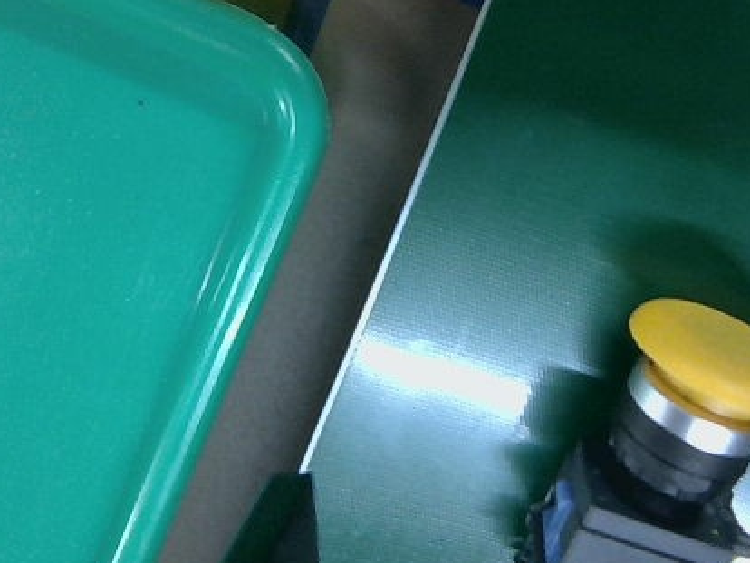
Quick one: fingertip distance to the half-hidden yellow button near (703, 429)? I need it in inches. Tell me briefly.
From the fingertips, the distance to the half-hidden yellow button near (703, 429) comes to 1.1 inches.
